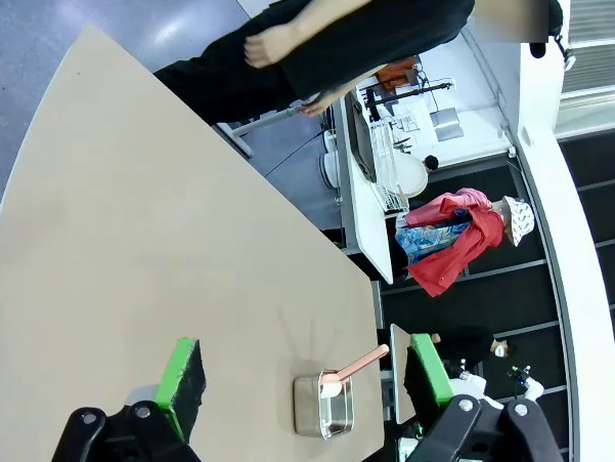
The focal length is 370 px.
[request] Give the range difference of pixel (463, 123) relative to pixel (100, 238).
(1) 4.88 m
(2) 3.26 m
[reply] 1
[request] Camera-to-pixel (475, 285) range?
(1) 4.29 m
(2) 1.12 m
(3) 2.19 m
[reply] 1
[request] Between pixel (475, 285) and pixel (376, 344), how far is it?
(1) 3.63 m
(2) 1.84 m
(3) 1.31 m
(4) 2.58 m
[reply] 1
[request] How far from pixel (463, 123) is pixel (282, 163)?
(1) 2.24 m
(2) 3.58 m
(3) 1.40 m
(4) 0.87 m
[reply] 2
